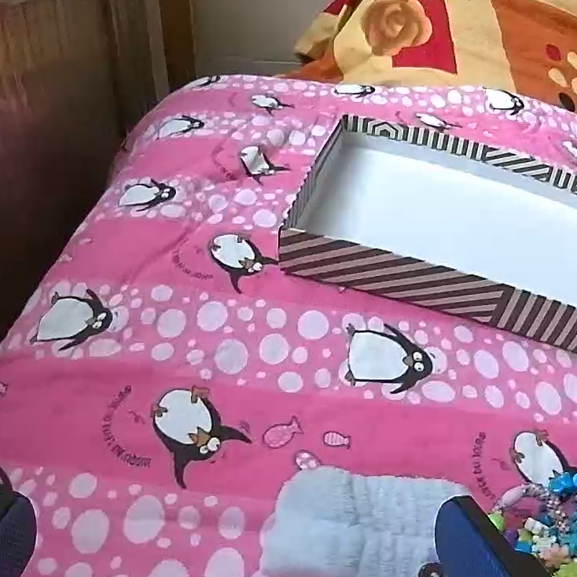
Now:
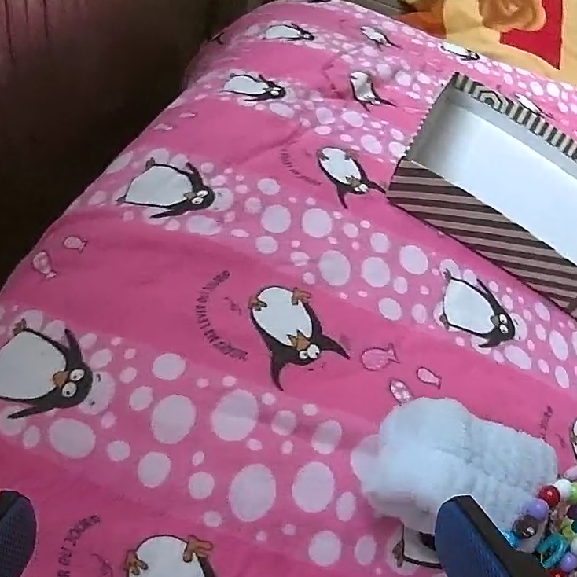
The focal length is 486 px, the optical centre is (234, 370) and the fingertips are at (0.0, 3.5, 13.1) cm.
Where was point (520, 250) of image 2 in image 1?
[422, 281]
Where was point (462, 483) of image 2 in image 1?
[348, 548]
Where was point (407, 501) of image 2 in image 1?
[298, 574]
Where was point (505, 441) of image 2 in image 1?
[397, 493]
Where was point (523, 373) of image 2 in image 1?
[445, 407]
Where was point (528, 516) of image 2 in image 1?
[433, 563]
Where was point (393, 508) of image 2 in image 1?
out of view
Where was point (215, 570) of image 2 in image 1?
out of view
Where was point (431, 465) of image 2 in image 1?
[312, 537]
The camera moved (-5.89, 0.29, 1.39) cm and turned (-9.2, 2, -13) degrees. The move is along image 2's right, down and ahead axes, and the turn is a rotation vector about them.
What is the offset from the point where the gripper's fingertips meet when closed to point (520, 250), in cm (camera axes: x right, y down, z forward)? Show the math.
Same point in image 1: (422, 281)
Lens distortion: too large to triangulate
Depth ≈ 26.0 cm
Right of the camera ≈ 17.9 cm
Down from the camera ≈ -7.5 cm
From the fingertips = (right, down, depth) − fingertips = (17.9, -7.5, 26.0) − (0.0, 3.5, 13.1) = (17.9, -11.0, 12.9) cm
Would closing now pinch that exact spot? no
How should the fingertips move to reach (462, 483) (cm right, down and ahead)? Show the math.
Same point in image 1: (348, 548)
Lens distortion: too large to triangulate
Depth ≈ 15.7 cm
Right of the camera ≈ 8.2 cm
Down from the camera ≈ 4.1 cm
From the fingertips = (right, down, depth) − fingertips = (8.2, 4.1, 15.7) − (0.0, 3.5, 13.1) = (8.2, 0.6, 2.6) cm
Would closing now pinch that exact spot? no
